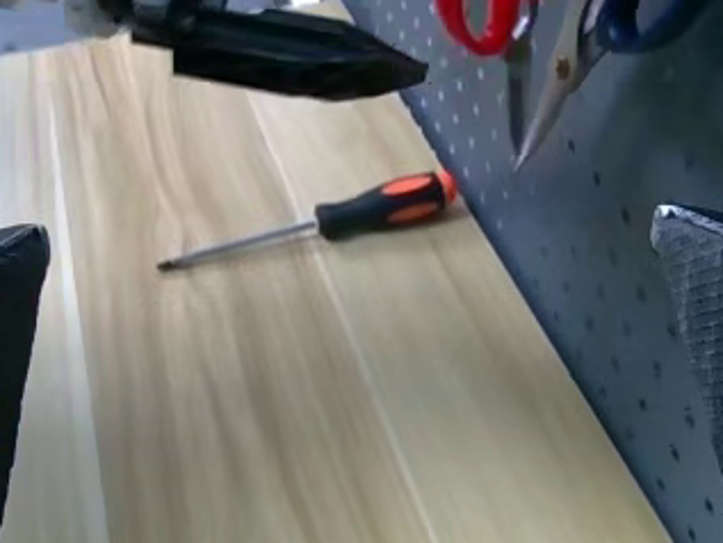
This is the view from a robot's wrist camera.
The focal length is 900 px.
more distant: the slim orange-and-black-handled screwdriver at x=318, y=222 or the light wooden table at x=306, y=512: slim orange-and-black-handled screwdriver
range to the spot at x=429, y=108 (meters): 0.586
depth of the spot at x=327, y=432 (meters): 0.436
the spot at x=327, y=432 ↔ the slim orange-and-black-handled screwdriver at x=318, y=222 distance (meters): 0.135
